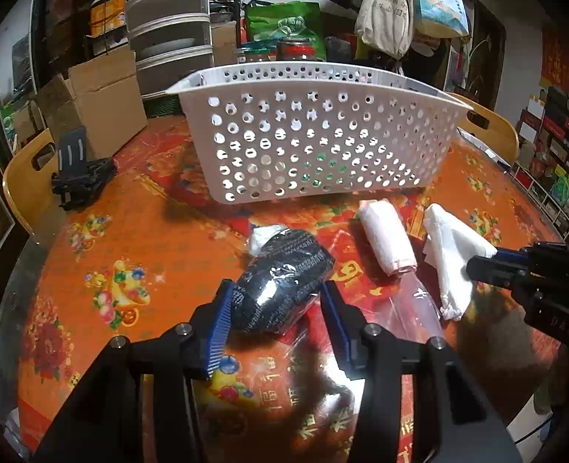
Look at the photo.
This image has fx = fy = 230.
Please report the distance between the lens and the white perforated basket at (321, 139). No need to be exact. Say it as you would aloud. seventeen centimetres
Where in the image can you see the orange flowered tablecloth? (97, 251)
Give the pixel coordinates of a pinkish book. not visible
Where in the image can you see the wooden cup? not in view
